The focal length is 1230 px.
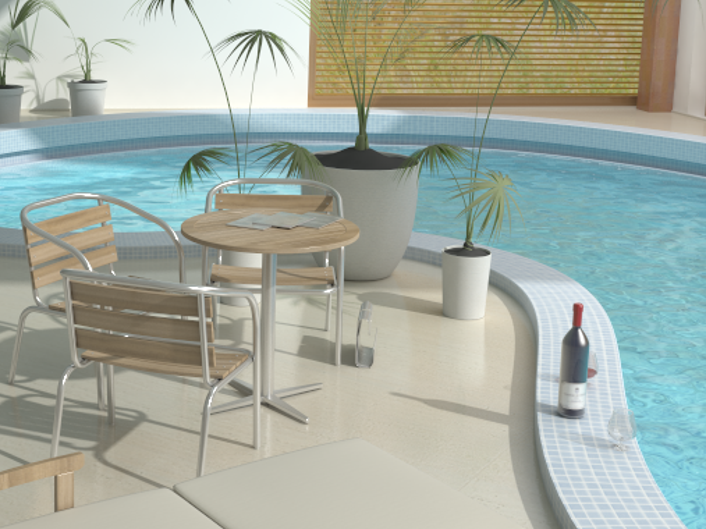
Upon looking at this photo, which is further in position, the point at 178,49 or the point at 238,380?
the point at 178,49

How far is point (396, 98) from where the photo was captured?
14.0 meters

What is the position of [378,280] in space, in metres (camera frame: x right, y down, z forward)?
(0.14, 0.08, 6.85)

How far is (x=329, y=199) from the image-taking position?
5694 mm

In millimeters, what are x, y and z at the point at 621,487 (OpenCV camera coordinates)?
(882, 731, 4194)

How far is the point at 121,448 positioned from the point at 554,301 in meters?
2.63

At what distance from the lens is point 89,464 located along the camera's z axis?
172 inches

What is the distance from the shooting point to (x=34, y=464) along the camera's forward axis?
3.01 m

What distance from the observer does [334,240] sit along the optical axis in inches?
184

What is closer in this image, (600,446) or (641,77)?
(600,446)

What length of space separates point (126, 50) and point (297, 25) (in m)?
1.89

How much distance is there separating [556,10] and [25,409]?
114 inches

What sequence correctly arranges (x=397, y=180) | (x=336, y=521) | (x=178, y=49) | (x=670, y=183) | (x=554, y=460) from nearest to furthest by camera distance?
(x=336, y=521) → (x=554, y=460) → (x=397, y=180) → (x=670, y=183) → (x=178, y=49)

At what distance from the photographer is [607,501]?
409 cm

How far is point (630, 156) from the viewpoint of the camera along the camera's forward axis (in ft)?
40.7

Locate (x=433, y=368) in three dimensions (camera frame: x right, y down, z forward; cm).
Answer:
(35, 45, 549)

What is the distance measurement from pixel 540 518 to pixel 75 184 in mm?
7106

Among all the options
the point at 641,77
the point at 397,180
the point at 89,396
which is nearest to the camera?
the point at 89,396

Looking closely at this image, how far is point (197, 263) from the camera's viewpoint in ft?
23.1

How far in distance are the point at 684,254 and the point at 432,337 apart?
3530mm

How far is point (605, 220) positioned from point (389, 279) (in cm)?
343

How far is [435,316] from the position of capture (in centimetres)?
624

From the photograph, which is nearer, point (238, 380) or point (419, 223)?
point (238, 380)
